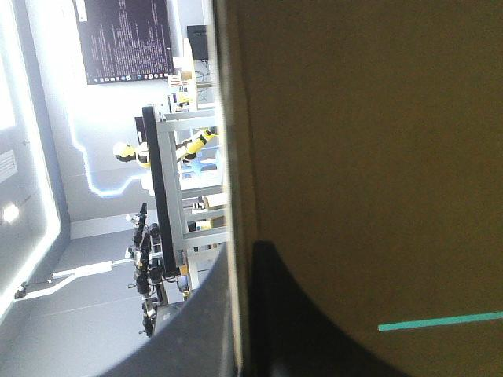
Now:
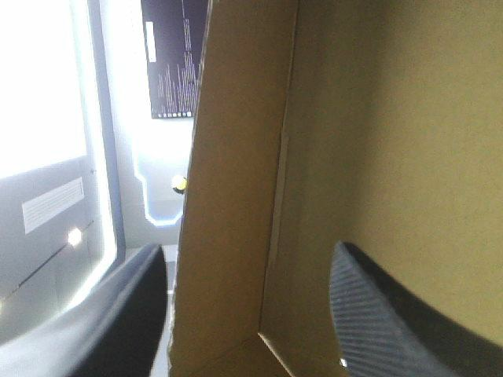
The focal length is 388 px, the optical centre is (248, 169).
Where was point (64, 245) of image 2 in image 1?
[1, 222]
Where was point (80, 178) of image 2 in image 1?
[11, 151]
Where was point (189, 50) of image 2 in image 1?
[123, 8]
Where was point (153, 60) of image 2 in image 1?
[84, 19]
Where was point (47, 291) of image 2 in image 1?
out of view
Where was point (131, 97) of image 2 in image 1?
[62, 60]
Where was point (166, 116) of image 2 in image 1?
[103, 81]
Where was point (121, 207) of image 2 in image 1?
[61, 180]
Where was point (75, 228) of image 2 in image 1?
[11, 204]
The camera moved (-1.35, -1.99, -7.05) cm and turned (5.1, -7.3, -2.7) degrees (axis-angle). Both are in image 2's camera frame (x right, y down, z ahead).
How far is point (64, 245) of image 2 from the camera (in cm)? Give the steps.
Match in image 1: (1, 222)
Lens distortion: small
Corrected for the turn = (1, 222) rotated by (-5.1, 7.3, 2.7) degrees = (60, 243)
Shift in x = 60 - 64 = -4 px, too small to triangulate
Depth by eye ≈ 365.6 cm
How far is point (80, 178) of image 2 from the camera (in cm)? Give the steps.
Match in image 1: (11, 151)
Lens distortion: small
Corrected for the turn = (11, 151) rotated by (-5.1, 7.3, 2.7) degrees = (75, 176)
Shift in x = 75 - 80 = -5 px, too small to triangulate
Depth by eye ≈ 401.7 cm
